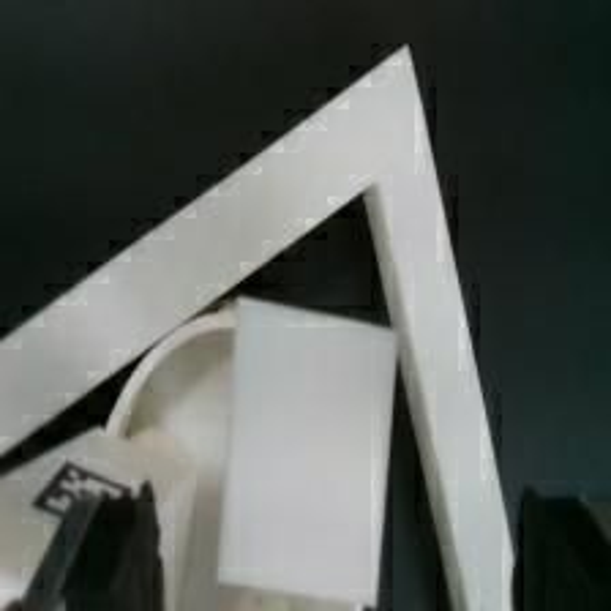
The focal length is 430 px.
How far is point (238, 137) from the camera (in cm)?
17.6
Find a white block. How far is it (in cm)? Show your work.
Position in the image: (312, 413)
Opposite edges: (230, 447), (385, 458)
Size in pixels = √((385 - 230)² + (458 - 447)²) = 155 px
Physical size ≈ 3.4 cm
Depth = focal length × physical size / size in pixels = 430 × 3.4 / 155 = 9.4 cm
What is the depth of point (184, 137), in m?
0.175
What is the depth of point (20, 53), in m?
0.168
